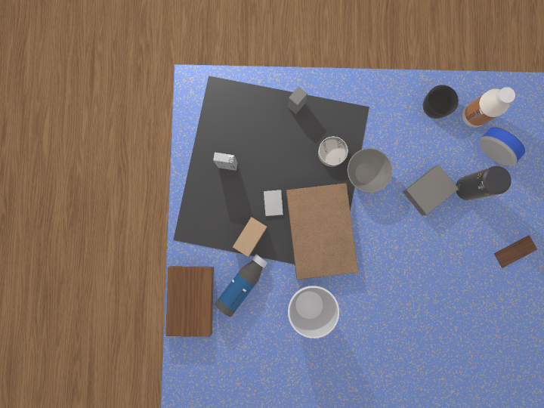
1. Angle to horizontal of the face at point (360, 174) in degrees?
2°.
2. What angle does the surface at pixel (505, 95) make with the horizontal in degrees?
0°.
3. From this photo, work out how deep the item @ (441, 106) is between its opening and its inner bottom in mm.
38 mm.
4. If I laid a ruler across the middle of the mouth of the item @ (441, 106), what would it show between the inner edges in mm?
61 mm.
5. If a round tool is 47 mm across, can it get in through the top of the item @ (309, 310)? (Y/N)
Y.
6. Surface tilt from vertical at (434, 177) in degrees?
90°.
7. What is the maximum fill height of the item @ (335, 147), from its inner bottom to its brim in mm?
20 mm.
